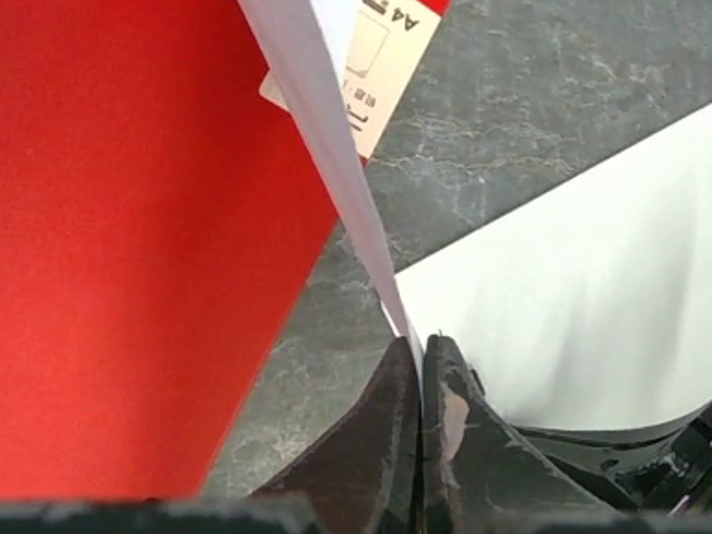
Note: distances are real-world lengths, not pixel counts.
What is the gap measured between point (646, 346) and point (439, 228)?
0.148 meters

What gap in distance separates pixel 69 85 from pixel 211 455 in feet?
0.534

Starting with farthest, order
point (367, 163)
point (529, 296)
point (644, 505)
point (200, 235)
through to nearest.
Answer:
1. point (529, 296)
2. point (367, 163)
3. point (200, 235)
4. point (644, 505)

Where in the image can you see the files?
(285, 12)

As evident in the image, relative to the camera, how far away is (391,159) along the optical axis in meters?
0.396

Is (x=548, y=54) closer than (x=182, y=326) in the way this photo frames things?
No

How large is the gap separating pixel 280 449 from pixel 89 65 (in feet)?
0.613

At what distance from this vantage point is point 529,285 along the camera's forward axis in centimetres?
42.2

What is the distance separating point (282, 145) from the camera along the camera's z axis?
35.8cm

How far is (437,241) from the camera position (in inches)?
15.91

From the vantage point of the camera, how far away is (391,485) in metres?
0.081

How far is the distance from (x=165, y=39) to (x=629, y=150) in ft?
0.852

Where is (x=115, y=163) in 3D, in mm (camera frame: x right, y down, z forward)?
(-98, -43, 338)

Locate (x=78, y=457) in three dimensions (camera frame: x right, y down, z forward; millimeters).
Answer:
(-110, 76, 331)

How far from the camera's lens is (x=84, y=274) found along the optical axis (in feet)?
1.094

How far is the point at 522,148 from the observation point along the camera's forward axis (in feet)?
1.386

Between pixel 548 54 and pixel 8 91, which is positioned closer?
pixel 8 91

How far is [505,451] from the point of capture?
0.292 feet
